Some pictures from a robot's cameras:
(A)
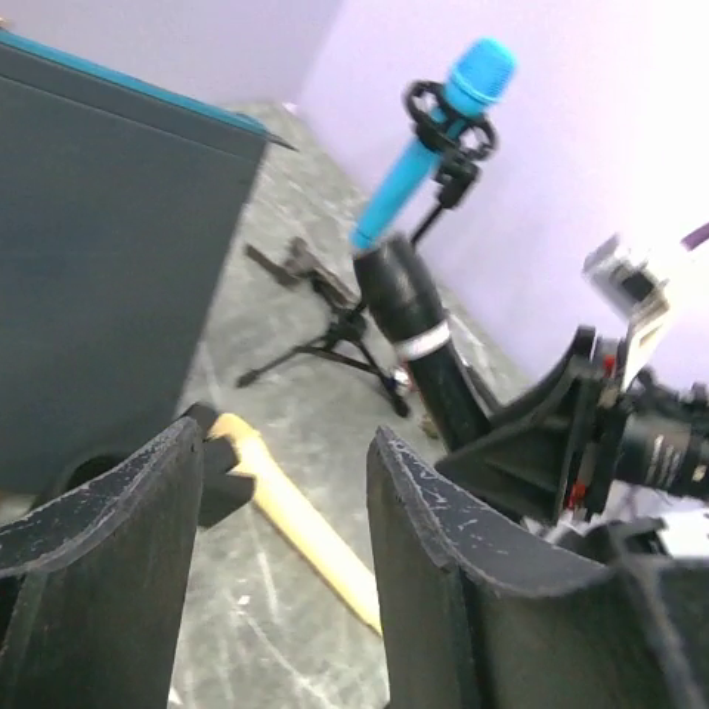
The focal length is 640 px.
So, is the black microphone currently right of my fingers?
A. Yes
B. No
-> A. Yes
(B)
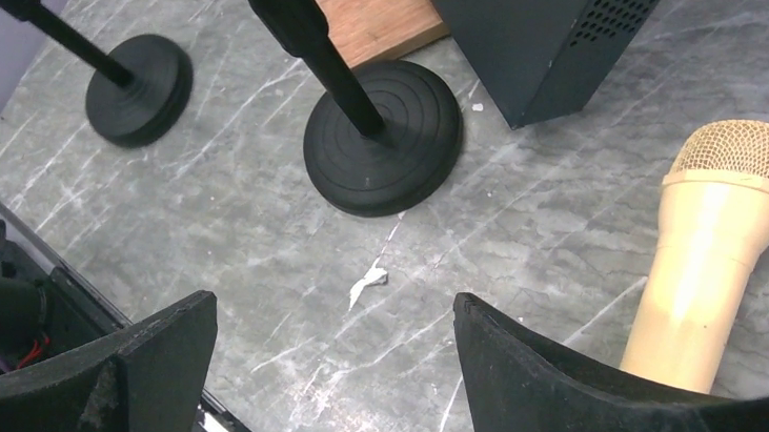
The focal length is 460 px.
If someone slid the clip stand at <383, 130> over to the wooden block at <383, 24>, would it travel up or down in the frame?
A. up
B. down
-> A. up
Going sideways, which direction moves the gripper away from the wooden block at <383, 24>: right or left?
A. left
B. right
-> A. left
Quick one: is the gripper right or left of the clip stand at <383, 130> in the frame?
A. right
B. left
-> B. left
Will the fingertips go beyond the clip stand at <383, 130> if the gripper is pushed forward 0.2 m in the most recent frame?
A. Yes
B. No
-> A. Yes
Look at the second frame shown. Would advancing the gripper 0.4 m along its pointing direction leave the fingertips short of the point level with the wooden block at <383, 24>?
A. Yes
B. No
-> B. No
